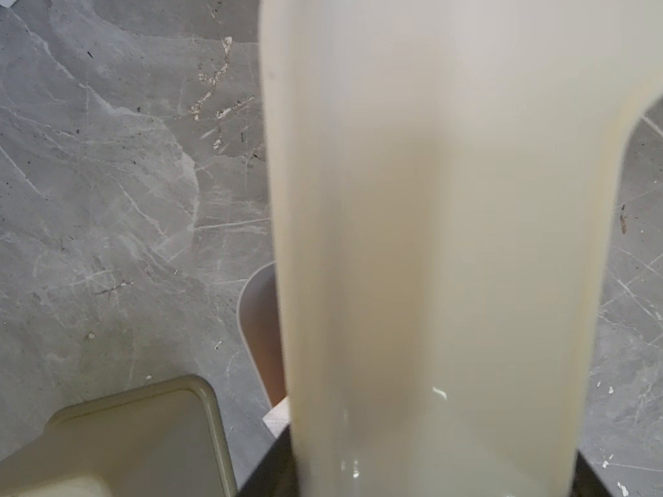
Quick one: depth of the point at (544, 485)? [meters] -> About 0.116 m.
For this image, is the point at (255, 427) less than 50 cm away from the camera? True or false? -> True.
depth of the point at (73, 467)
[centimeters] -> About 27.0 cm.
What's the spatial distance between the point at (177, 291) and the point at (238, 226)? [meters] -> About 0.062 m.
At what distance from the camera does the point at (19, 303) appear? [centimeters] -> About 37.1 cm.
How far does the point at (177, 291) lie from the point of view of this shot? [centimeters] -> About 34.7 cm.
